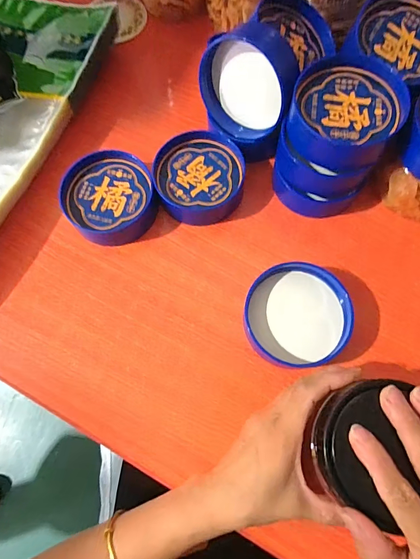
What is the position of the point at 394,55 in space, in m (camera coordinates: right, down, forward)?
(0.173, -0.210, 0.329)

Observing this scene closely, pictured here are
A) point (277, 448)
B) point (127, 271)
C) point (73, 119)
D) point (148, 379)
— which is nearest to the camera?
point (277, 448)

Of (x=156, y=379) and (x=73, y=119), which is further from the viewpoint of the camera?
(x=73, y=119)

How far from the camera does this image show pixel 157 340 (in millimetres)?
338

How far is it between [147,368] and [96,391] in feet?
0.163

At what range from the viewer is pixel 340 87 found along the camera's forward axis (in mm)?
308

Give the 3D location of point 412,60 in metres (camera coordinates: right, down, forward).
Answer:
(0.189, -0.205, 0.329)

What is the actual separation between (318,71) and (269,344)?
0.808 feet

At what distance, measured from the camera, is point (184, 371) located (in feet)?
1.078

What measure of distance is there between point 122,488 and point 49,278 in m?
0.322

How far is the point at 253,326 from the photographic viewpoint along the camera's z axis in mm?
323

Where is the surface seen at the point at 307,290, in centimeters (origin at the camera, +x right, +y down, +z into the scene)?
(9.2, 1.0, 33.1)

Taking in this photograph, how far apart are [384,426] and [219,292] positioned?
18.0 centimetres

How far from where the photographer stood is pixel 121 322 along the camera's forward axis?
0.345 meters

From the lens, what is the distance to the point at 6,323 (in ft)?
1.140

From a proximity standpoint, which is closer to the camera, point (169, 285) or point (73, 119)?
point (169, 285)

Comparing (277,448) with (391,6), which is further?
(391,6)

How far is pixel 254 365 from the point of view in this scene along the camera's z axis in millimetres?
329

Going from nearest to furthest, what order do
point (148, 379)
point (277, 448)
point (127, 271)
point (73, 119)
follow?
point (277, 448) → point (148, 379) → point (127, 271) → point (73, 119)

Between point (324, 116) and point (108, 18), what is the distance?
0.278 m

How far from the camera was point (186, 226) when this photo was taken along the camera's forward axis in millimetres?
373

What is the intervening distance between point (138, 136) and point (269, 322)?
268 mm

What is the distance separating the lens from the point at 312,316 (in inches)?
12.80
